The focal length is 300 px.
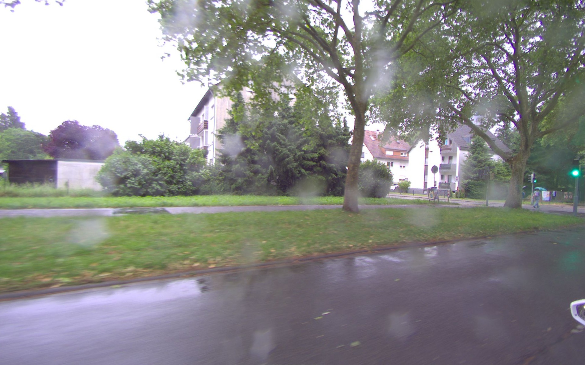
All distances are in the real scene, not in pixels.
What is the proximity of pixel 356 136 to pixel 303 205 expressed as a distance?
4561 millimetres

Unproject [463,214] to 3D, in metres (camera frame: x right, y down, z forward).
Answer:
(7.59, 1.28, 13.50)

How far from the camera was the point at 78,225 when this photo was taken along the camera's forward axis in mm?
7425

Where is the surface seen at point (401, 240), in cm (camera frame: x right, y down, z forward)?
(277, 140, 778)

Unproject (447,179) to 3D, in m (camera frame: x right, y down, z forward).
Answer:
(24.37, -0.80, 47.79)

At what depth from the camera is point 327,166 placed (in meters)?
29.4

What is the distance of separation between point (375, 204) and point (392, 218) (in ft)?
22.3

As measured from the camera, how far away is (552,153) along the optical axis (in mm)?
46410

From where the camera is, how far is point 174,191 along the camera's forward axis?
2190 cm

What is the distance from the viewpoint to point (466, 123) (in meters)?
22.6

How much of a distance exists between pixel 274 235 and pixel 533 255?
589 centimetres

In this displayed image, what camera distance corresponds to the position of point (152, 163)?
20.7 m

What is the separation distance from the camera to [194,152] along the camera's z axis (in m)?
25.1

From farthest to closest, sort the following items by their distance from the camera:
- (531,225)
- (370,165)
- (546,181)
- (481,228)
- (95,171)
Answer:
(546,181) > (370,165) > (95,171) > (531,225) > (481,228)

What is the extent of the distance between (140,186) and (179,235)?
1584 centimetres

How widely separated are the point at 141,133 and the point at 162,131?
154 cm

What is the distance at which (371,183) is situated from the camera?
1202 inches

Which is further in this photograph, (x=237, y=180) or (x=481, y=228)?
(x=237, y=180)

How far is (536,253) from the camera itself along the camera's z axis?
276 inches

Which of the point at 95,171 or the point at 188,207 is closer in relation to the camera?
the point at 188,207

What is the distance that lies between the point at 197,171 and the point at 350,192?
56.5 ft

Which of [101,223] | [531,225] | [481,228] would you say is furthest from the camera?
[531,225]
